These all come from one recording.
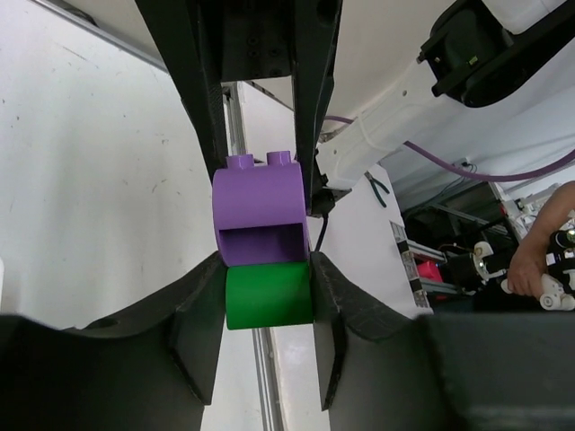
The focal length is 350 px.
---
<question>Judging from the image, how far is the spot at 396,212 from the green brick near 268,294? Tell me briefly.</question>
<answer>Best guess: 982 mm.</answer>
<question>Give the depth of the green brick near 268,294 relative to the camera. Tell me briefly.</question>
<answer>Roughly 127 mm from the viewpoint.</answer>
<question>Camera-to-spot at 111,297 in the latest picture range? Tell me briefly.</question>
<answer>Around 368 mm.</answer>
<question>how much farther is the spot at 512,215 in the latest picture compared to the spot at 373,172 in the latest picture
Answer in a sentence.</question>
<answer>My estimate is 1146 mm.</answer>
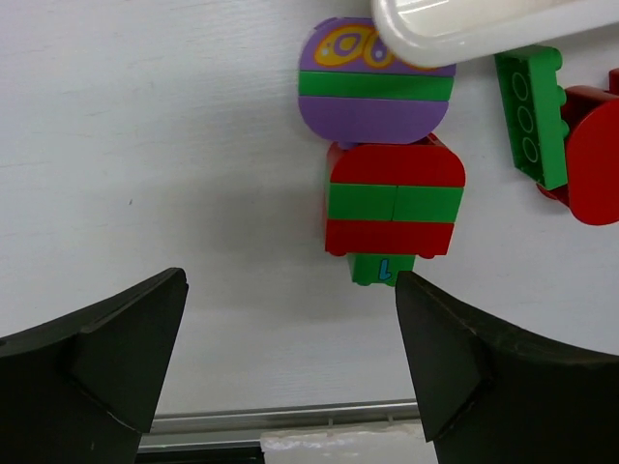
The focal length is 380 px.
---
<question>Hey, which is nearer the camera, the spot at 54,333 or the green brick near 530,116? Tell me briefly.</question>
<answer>The spot at 54,333.</answer>
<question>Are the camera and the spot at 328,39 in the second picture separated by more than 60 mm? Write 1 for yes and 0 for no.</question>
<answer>1</answer>
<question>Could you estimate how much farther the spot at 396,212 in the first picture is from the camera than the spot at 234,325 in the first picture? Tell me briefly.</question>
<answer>By about 916 mm.</answer>
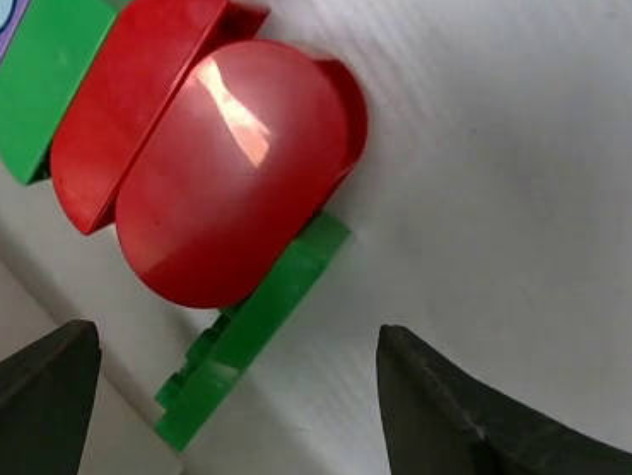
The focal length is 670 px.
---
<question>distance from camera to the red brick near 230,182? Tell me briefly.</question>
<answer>143 mm, roughly.</answer>
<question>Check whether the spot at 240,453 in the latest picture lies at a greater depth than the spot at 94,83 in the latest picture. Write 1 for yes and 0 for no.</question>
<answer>1</answer>
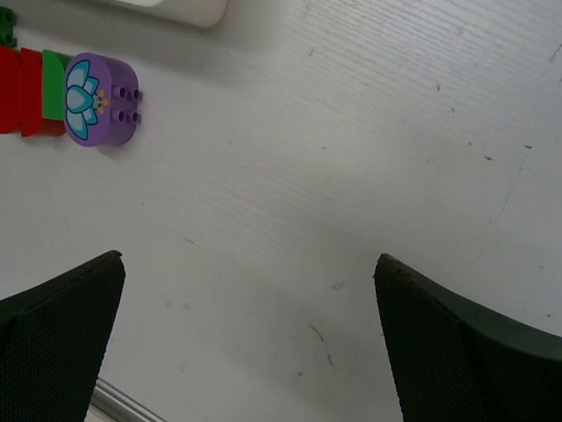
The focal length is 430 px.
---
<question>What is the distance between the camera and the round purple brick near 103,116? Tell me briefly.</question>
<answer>Around 290 mm.</answer>
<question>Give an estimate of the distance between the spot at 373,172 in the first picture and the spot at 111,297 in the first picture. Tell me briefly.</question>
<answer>Around 837 mm.</answer>
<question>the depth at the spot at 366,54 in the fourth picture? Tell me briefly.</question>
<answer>Estimated at 271 mm.</answer>
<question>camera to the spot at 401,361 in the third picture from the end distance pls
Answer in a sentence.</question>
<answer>Its depth is about 282 mm.</answer>
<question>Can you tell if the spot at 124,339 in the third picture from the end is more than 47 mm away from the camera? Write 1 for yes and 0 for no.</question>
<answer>1</answer>
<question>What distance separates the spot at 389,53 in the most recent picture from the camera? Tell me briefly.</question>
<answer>Around 268 mm.</answer>
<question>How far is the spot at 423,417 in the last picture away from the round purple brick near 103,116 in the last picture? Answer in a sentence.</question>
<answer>It comes to 268 mm.</answer>
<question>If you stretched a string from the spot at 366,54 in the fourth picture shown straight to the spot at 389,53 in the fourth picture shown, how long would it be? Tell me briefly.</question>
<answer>Around 14 mm.</answer>
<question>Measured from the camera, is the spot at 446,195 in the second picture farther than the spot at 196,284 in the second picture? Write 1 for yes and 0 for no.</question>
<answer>0</answer>
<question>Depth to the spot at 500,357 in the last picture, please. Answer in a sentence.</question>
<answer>The spot at 500,357 in the last picture sits about 72 mm away.</answer>
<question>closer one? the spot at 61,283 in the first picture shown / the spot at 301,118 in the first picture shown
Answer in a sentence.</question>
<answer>The spot at 301,118 in the first picture shown is closer to the camera.</answer>
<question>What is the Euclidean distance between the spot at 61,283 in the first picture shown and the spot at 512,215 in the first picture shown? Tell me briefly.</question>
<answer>Best guess: 2485 mm.</answer>
